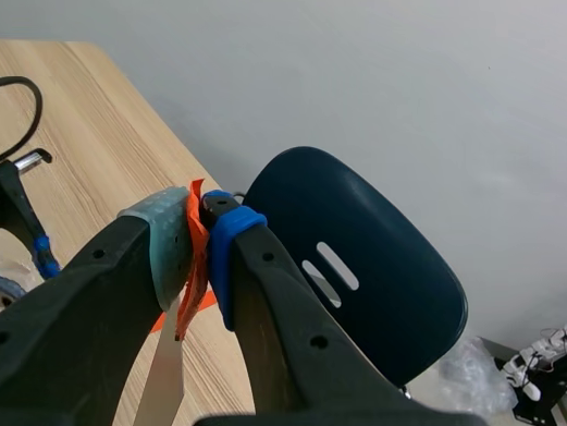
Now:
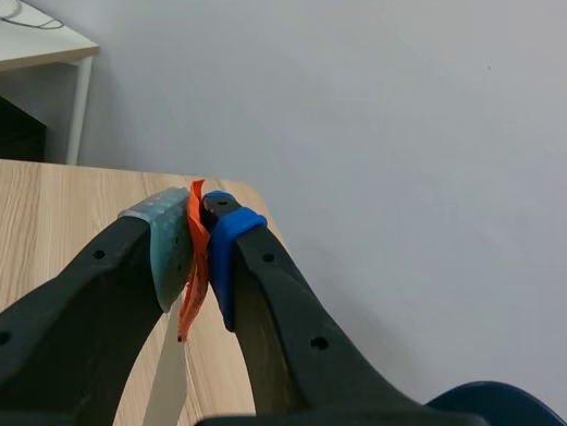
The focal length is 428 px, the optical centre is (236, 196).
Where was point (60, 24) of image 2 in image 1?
out of view
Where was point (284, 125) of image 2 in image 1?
out of view
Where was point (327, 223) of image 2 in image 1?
[173, 80]
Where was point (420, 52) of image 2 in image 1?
out of view
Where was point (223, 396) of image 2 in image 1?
[102, 184]
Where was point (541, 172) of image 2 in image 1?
[326, 5]
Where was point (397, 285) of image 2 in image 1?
[239, 123]
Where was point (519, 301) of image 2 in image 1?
[326, 114]
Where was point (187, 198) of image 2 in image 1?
on the gripper
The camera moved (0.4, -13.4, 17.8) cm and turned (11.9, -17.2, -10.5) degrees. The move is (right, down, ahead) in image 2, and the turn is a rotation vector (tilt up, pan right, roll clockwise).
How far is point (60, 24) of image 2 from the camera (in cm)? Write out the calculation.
Same point in image 1: out of view, so can't triangulate
Depth ≈ 130.8 cm
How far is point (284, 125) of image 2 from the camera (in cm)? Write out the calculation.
Same point in image 1: out of view, so can't triangulate
Depth ≈ 103.7 cm
